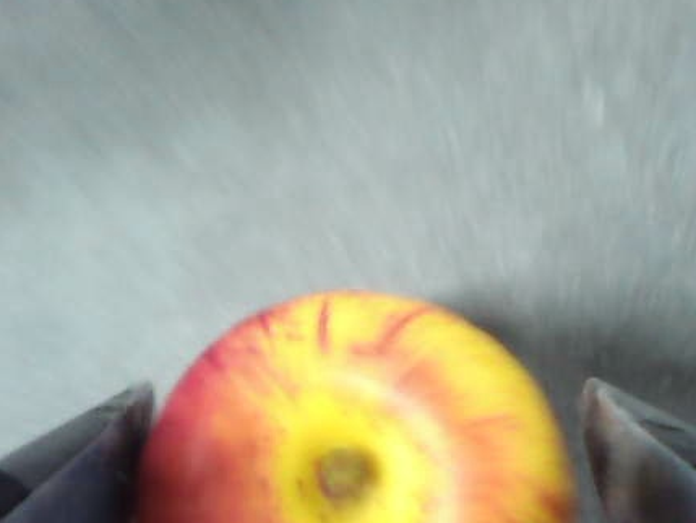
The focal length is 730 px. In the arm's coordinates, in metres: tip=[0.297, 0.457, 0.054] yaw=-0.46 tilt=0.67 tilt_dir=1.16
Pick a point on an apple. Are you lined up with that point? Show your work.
Apple: at (352, 497)
Spot straight below the gripper: (372, 402)
Offset right in the picture: about -0.001 m
Offset up in the picture: about -0.015 m
Picture right, in the arm's axes = (cos(yaw), sin(yaw)) = (cos(-0.46), sin(-0.46)) = (0.896, -0.444)
Picture up, in the arm's axes = (-sin(yaw), cos(yaw)) = (0.444, 0.896)
Move = offset right * picture right + offset up * picture up = -0.001 * (0.896, -0.444) + (-0.015) * (0.444, 0.896) = (-0.008, -0.013) m
Goal = tip + move = (0.297, 0.457) + (-0.008, -0.013) = (0.289, 0.444) m
Length of the move = sqrt((-0.008)^2 + (-0.013)^2) = 0.015 m
Lined up (within 0.02 m)? 0.015 < 0.02, so yes
